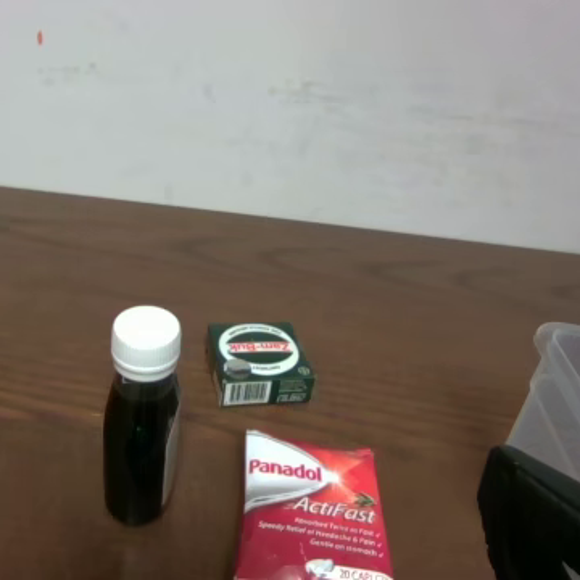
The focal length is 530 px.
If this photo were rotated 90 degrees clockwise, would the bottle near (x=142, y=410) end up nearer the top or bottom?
Top.
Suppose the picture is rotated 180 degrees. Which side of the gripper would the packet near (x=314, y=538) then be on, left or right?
Left.
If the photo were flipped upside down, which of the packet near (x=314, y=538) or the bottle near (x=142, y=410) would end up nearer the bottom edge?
The bottle.
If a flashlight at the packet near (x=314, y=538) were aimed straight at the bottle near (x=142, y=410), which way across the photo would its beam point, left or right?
Left.
